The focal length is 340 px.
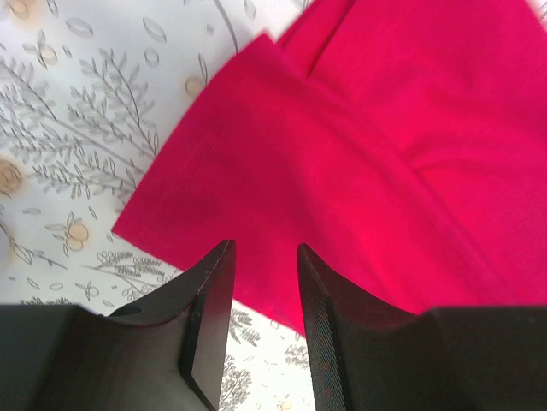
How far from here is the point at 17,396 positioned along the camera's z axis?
29mm

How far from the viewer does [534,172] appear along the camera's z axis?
0.583 ft

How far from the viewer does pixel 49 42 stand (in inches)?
5.72

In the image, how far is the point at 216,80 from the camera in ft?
0.492

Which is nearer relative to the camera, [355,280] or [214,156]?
[214,156]

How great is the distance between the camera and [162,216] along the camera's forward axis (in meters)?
0.165

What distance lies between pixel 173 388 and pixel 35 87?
0.498 ft

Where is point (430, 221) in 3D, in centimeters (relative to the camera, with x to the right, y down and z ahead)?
(8.9, 0.7, 18.1)

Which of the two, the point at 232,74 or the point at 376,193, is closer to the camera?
the point at 232,74

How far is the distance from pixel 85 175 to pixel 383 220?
156 millimetres

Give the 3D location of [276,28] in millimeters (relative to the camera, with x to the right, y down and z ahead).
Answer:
(4, -81, 149)

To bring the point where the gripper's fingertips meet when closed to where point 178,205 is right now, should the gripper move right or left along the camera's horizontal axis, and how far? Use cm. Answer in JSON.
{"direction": "left", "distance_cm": 4.2}

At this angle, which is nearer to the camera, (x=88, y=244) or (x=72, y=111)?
(x=72, y=111)

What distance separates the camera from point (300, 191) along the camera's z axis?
0.558 feet

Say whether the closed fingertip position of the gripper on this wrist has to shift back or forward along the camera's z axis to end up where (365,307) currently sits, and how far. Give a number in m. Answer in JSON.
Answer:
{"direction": "back", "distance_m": 0.073}

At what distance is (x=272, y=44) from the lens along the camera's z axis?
147 mm

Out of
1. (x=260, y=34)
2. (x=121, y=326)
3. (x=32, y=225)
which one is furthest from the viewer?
(x=32, y=225)

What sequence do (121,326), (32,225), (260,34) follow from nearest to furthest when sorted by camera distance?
(121,326), (260,34), (32,225)

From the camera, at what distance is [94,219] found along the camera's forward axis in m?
0.174

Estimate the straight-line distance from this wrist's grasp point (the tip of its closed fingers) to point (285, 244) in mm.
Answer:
34

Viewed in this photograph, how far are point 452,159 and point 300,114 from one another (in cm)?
8.4

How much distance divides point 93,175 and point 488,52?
0.654 ft

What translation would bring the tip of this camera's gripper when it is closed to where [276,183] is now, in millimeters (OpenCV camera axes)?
(6, -30, 18)

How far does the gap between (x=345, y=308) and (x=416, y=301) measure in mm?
145

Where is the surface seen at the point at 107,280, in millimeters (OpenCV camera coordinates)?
(-89, 40, 187)

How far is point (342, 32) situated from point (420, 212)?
0.100 m

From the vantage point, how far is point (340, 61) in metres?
0.154
